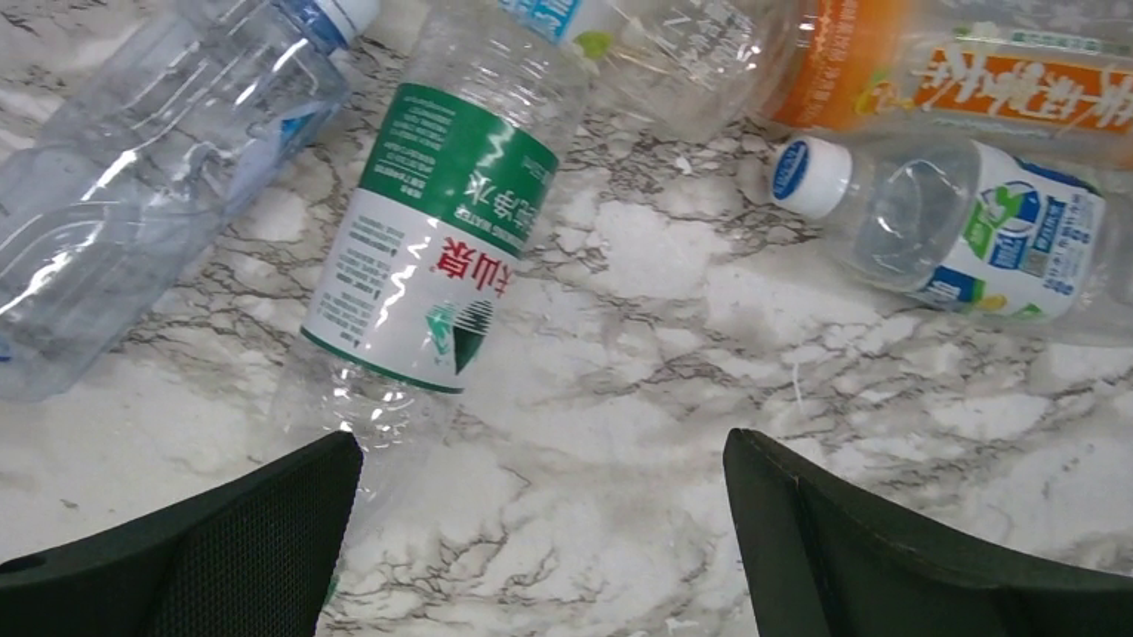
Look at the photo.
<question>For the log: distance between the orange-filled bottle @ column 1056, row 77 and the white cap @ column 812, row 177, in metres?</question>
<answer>0.09 metres.</answer>
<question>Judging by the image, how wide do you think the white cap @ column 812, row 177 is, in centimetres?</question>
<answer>3 centimetres.</answer>
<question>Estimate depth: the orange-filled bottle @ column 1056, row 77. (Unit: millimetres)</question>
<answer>233 millimetres.</answer>
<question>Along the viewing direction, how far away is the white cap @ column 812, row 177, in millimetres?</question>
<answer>252 millimetres.</answer>
